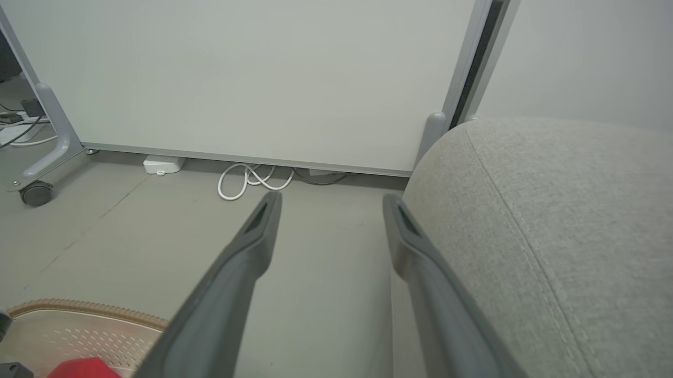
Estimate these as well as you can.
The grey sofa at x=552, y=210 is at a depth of 16.2 centimetres.
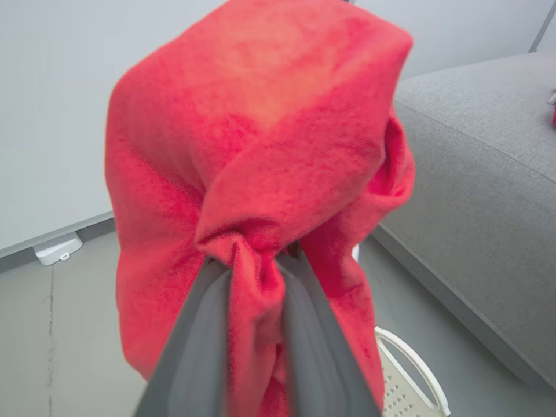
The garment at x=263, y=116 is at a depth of 7.7 centimetres.
